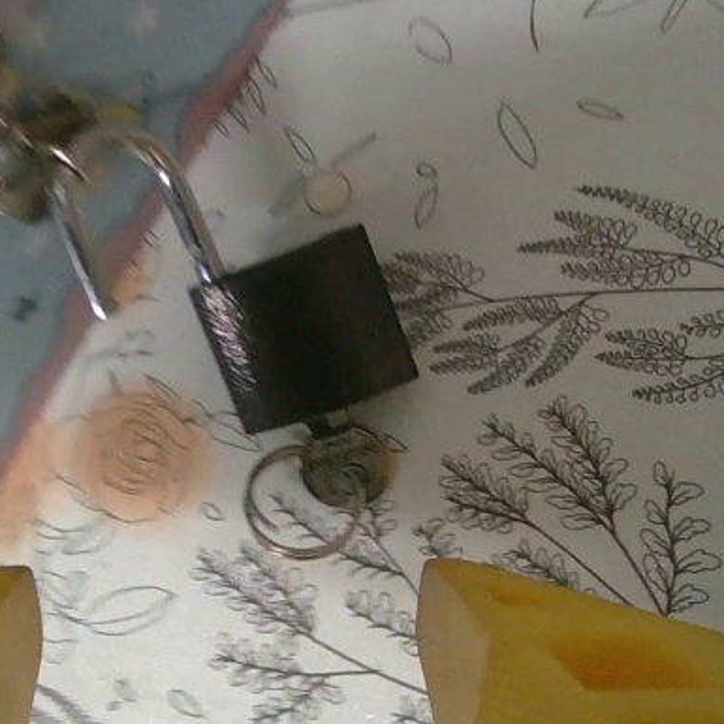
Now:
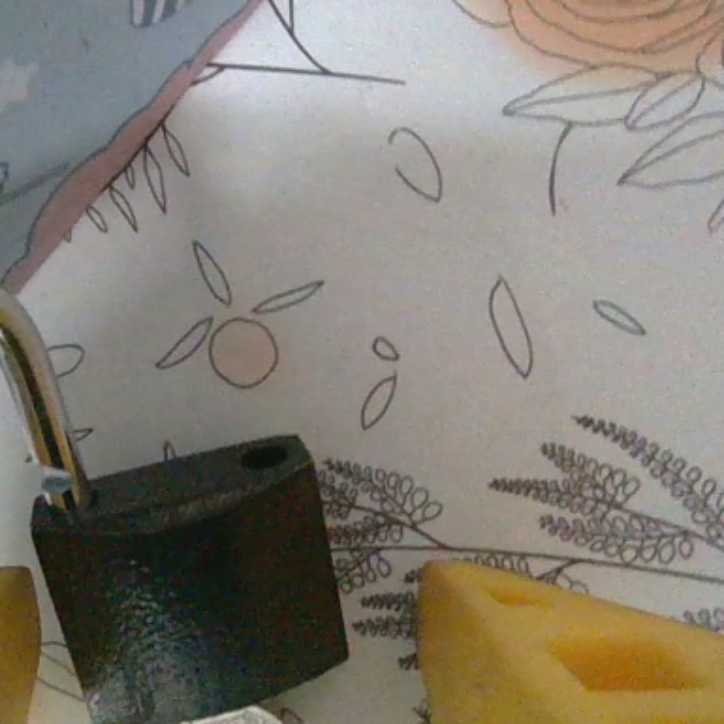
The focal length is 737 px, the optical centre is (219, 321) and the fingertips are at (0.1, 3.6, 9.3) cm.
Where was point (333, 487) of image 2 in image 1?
[402, 272]
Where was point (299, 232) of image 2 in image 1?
[355, 105]
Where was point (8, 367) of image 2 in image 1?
[170, 201]
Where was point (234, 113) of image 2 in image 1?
[302, 40]
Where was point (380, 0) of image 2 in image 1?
out of view
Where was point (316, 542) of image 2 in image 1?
[380, 288]
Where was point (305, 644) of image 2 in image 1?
[383, 361]
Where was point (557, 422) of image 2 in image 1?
[563, 194]
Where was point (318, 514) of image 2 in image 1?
[375, 266]
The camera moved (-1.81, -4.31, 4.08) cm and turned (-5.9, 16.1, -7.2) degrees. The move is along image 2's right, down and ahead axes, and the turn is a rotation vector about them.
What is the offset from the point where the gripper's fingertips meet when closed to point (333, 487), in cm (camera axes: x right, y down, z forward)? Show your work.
Same point in image 1: (402, 272)
Lens distortion: small
With the camera's turn undone = (402, 272) rotated by (5.9, -16.1, 7.2) degrees = (202, 207)
Shift in y = 207 - 487 = -280 px
Pixels from centre = 207 - 321 = -114 px
Depth = (focal length * move down - pixels from centre * move ahead) / shift = (737 * (-4.31) - (-114) * 4.08) / (-280) = (-3176.47 - (-465.12)) / (-280) = -2711.35 / (-280) = 9.7 cm
Right of the camera = (x - centre x) * depth / focal length = (333 - 219) * 9.7 / 737 = 1.5 cm
Down from the camera = (y - centre y) * depth / focal length = (487 - 321) * 9.7 / 737 = 2.2 cm
Offset = (right, down, depth) - fingertips = (1.5, 2.2, 9.7) - (0.1, 3.6, 9.3) = (1.4, -1.4, 0.4) cm
Between the fingers? maybe
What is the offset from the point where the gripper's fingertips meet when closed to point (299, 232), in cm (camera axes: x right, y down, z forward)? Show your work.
Same point in image 1: (355, 105)
Lens distortion: small
With the camera's turn undone = (355, 105) rotated by (5.9, -16.1, 7.2) degrees = (179, 30)
Shift in y = 30 - 232 = -202 px
Pixels from centre = 30 - 321 = -291 px
Depth = (focal length * move down - pixels from centre * move ahead) / shift = (737 * (-4.31) - (-291) * 4.08) / (-202) = (-3176.47 - (-1187.28)) / (-202) = -1989.19 / (-202) = 9.8 cm
Right of the camera = (x - centre x) * depth / focal length = (299 - 219) * 9.8 / 737 = 1.1 cm
Down from the camera = (y - centre y) * depth / focal length = (232 - 321) * 9.8 / 737 = -1.2 cm
Offset = (right, down, depth) - fingertips = (1.1, -1.2, 9.8) - (0.1, 3.6, 9.3) = (1.0, -4.8, 0.5) cm
Between the fingers? no
